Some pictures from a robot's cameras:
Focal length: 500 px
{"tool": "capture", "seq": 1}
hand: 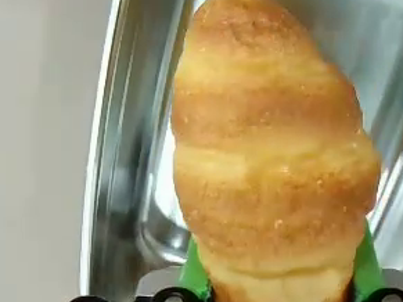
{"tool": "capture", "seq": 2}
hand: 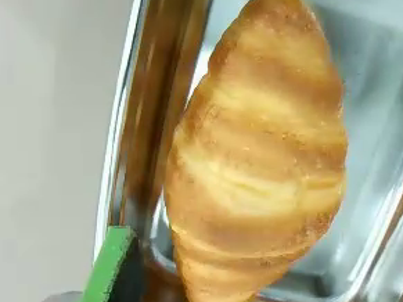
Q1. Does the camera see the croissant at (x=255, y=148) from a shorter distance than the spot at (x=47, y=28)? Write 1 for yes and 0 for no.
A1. 1

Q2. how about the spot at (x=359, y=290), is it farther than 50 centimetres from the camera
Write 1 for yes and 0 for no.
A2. 0

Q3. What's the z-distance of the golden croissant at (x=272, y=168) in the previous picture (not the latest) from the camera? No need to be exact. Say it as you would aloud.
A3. ten centimetres

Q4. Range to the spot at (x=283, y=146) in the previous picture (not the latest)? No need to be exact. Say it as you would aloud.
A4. ten centimetres

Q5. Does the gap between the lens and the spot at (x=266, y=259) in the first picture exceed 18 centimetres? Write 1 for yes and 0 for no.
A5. 0

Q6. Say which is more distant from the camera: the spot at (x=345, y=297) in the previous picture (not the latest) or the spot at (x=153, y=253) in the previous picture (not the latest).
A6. the spot at (x=153, y=253) in the previous picture (not the latest)

